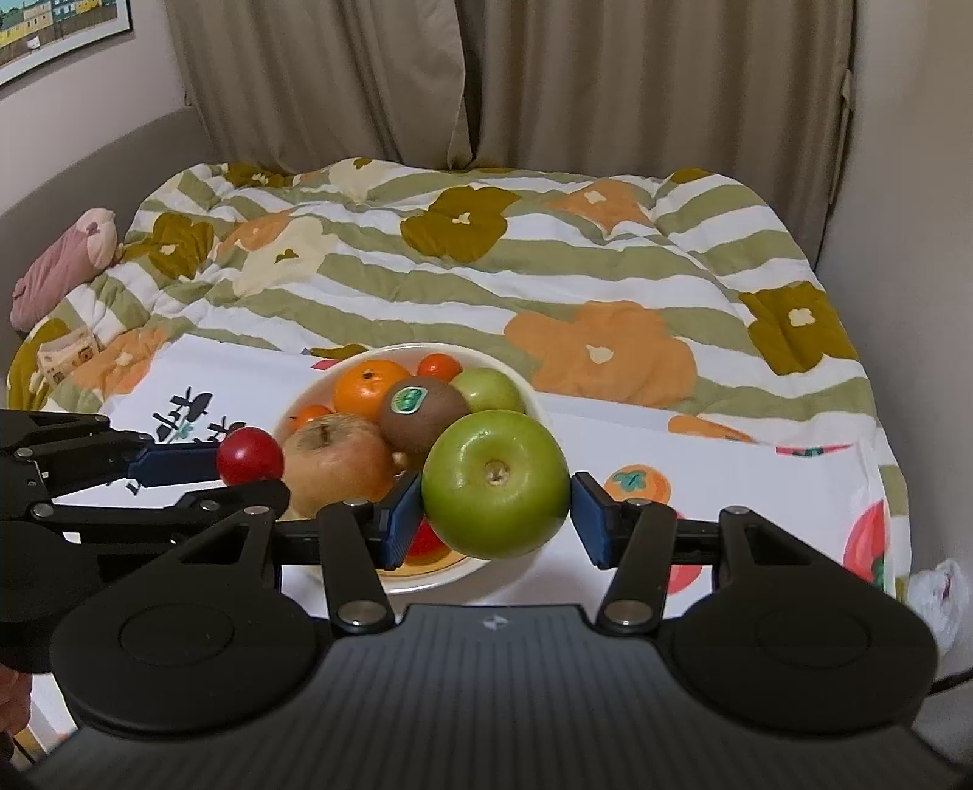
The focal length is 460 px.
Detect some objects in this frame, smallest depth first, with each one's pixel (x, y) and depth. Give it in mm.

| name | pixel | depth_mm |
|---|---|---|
| red cherry tomato | [247, 454] | 167 |
| white plate | [453, 566] | 231 |
| brown pomegranate | [332, 458] | 237 |
| red cherry tomato | [426, 546] | 245 |
| brown kiwi | [416, 411] | 248 |
| orange fruit | [641, 481] | 291 |
| orange fruit | [361, 390] | 298 |
| orange fruit | [309, 413] | 301 |
| red cherry tomato | [442, 367] | 324 |
| striped floral blanket | [683, 293] | 679 |
| beige curtain | [749, 92] | 881 |
| beige curtain | [291, 85] | 1173 |

